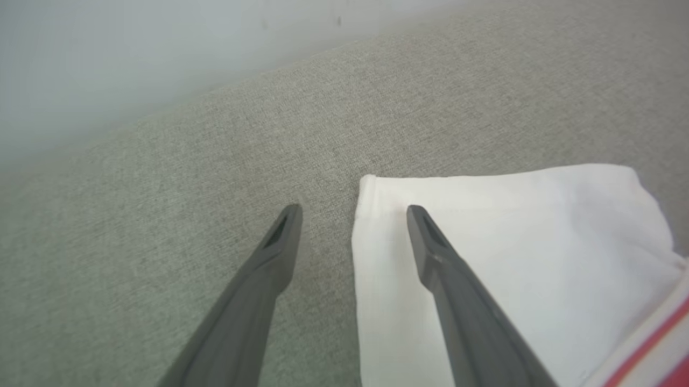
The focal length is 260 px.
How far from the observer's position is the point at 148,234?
12.5 cm

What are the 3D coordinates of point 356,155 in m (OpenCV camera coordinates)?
(0.007, -0.018, 0.150)

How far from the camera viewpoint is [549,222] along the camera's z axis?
130 mm

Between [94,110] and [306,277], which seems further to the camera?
[94,110]

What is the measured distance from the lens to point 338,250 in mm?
121

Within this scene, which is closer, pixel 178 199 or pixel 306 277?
pixel 306 277

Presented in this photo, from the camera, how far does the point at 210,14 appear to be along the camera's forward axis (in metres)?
0.23

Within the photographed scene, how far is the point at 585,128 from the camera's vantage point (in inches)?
6.48

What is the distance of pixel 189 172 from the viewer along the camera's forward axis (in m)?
0.14

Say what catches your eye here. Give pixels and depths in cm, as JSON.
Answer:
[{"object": "pale wall", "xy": [108, 64], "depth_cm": 22.7}]

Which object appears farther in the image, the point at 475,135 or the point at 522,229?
the point at 475,135

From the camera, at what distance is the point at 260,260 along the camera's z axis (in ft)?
0.26

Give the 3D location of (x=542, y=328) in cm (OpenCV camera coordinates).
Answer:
(8.4, 6.0, 10.7)

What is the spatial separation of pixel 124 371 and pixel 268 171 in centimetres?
10.3

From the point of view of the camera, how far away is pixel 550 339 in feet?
0.34

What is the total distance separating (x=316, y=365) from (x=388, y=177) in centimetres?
9.2

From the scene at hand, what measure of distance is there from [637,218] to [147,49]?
1.236ft

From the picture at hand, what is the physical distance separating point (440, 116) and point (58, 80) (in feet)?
1.05
